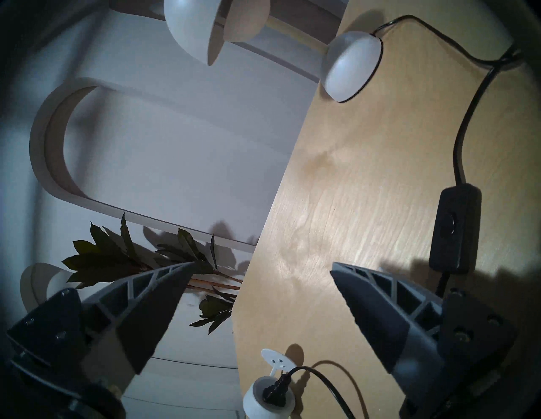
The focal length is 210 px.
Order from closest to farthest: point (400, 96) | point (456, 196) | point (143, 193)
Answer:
point (456, 196) < point (400, 96) < point (143, 193)

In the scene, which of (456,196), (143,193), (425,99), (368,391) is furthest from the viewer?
(143,193)

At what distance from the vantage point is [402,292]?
73 mm

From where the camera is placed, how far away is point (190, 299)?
155.9 cm

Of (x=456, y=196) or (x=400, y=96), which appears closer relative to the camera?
(x=456, y=196)

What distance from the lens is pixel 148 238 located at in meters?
1.295

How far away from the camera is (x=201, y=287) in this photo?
131.8 cm

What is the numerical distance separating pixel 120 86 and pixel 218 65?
2.160ft

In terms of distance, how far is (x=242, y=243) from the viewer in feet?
5.373

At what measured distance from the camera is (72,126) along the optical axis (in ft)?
3.992

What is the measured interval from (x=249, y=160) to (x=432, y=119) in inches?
57.46

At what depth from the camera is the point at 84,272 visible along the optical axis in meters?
0.917

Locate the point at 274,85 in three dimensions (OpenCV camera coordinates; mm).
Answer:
(53, -841, 1353)

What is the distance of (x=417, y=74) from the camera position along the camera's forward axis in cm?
18.6

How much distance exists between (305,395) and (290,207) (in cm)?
29.2

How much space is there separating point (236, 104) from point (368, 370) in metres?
1.470

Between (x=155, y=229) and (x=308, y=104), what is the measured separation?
136.8 centimetres

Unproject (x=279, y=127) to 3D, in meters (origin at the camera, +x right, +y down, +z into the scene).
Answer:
(0.086, -0.575, 1.432)

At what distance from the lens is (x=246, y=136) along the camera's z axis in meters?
1.473

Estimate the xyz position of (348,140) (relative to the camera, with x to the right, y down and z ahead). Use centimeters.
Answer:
(11.5, -9.6, 28.1)

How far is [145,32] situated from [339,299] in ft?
5.743

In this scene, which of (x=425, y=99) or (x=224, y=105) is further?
(x=224, y=105)

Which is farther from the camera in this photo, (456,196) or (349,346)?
(349,346)
